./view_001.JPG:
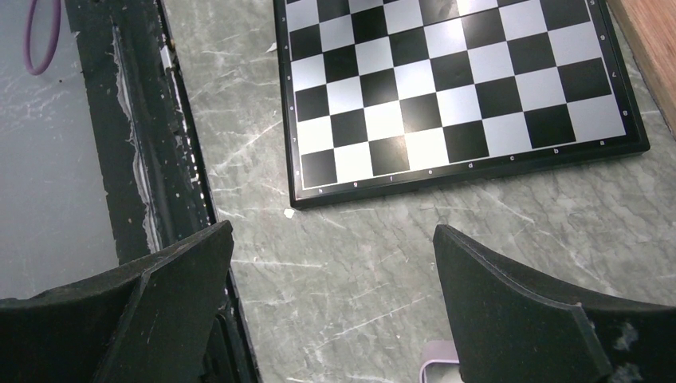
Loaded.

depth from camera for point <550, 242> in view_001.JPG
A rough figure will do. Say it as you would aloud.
eleven inches
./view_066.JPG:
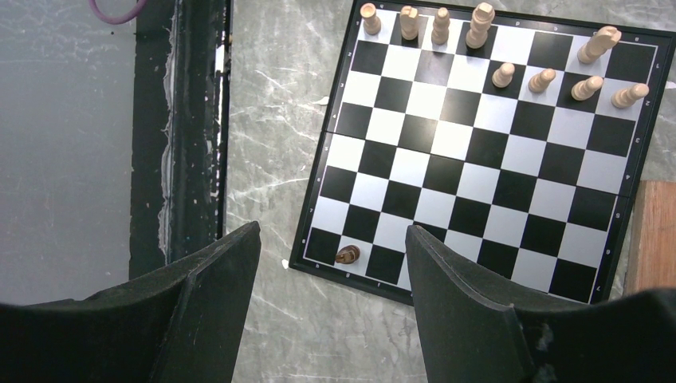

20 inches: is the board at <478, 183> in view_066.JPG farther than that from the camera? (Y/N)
N
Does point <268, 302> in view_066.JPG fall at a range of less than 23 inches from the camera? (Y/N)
Y
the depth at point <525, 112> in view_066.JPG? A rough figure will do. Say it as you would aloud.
twelve inches
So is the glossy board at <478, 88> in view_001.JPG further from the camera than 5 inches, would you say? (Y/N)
Y
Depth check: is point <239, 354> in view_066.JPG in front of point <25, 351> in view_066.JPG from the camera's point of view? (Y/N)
N
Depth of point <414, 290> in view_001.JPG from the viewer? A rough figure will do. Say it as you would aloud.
eleven inches
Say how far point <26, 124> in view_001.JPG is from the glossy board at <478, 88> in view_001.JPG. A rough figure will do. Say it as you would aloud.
twenty-one inches
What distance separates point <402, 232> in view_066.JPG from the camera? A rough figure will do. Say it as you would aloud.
thirteen inches
